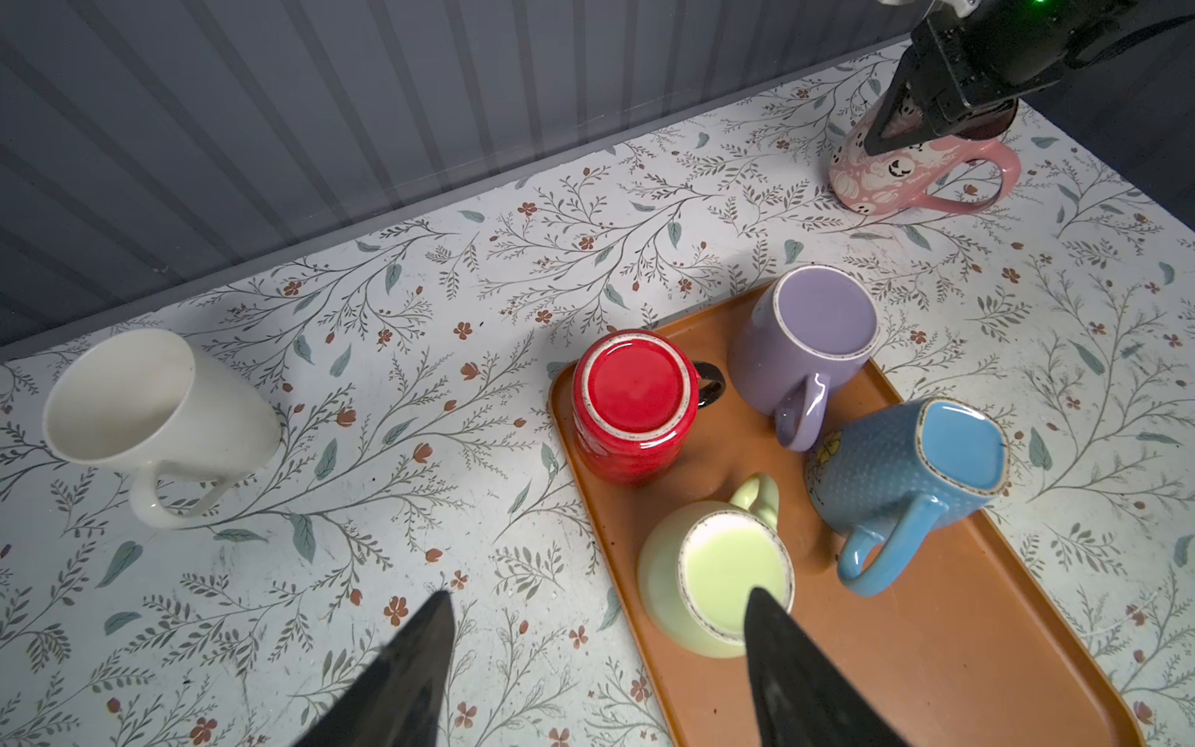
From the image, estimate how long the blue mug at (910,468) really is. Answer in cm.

~11.5 cm

